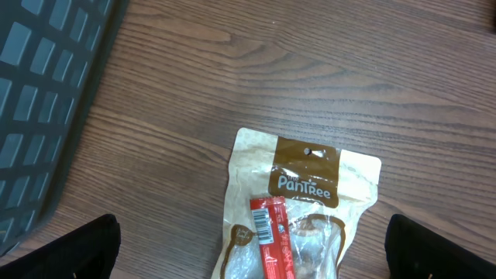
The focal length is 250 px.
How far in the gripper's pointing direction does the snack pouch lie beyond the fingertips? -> About 14.4 centimetres.
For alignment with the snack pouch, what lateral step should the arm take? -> Right 7.6 centimetres.
